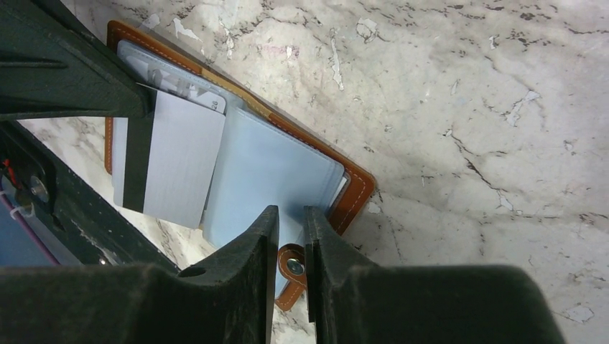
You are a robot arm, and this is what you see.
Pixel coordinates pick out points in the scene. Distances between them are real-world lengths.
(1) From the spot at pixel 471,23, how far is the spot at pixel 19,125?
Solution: 0.403 m
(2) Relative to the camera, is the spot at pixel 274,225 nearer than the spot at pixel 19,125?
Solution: yes
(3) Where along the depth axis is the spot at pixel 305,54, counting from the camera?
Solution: 0.130 m
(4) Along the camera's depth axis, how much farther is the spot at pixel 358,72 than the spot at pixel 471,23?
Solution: 0.024 m
